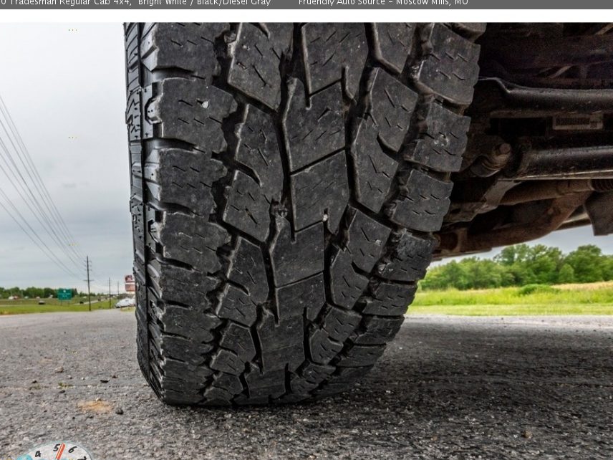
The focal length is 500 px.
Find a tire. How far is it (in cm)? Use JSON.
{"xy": [286, 195], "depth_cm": 39.4}
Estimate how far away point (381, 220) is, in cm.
42.6
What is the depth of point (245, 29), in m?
0.370
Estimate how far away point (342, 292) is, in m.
0.435
